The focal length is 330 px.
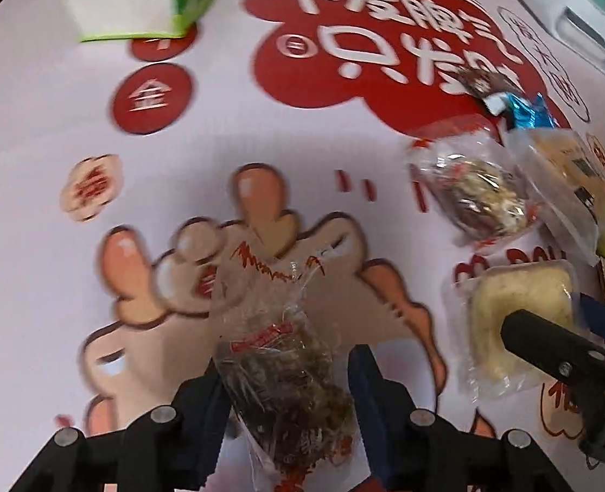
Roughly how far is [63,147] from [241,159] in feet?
0.37

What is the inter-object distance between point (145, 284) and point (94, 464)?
0.09m

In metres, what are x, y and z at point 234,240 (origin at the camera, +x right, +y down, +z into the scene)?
(-0.032, -0.003, 0.154)

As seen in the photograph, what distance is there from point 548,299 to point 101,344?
8.80 inches

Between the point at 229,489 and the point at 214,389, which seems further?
the point at 229,489

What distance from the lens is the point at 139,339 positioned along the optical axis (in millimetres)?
132

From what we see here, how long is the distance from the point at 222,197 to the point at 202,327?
0.210 ft

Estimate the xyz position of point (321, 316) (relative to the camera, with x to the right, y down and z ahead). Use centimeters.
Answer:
(0.9, 3.2, 14.9)

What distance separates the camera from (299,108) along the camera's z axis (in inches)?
7.41

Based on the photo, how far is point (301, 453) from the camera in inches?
3.54

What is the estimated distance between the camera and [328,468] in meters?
0.12

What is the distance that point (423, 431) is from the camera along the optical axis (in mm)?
67

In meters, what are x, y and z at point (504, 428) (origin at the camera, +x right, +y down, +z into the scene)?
(0.117, 0.100, 0.143)

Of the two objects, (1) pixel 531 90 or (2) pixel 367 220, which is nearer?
(2) pixel 367 220

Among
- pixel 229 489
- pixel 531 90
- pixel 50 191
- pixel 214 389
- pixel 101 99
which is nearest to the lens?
pixel 214 389

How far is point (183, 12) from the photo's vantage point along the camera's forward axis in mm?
180

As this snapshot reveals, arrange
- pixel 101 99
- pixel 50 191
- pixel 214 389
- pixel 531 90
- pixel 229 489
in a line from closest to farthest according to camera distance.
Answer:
pixel 214 389 → pixel 229 489 → pixel 50 191 → pixel 101 99 → pixel 531 90

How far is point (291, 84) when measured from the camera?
7.65 inches

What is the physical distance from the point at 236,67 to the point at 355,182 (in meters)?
0.11

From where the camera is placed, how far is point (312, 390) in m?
0.10

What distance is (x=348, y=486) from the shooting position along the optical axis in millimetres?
123

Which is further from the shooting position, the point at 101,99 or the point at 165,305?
the point at 101,99

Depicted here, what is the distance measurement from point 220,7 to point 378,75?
14.2cm
